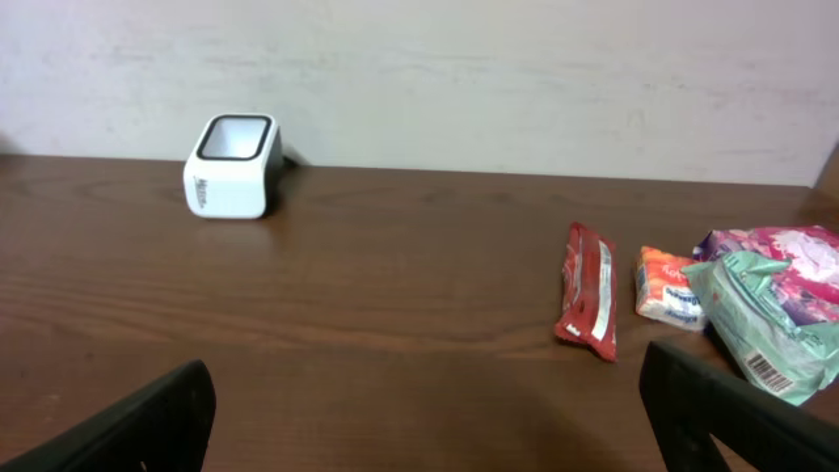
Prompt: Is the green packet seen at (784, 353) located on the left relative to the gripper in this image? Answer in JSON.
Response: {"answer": false}

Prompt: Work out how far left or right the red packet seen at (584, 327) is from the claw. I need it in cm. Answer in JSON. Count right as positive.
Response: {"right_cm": 12.6}

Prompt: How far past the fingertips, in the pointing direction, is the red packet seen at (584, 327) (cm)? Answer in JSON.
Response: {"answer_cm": 19.1}

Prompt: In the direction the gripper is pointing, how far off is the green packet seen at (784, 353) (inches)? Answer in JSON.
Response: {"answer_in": 5.7}

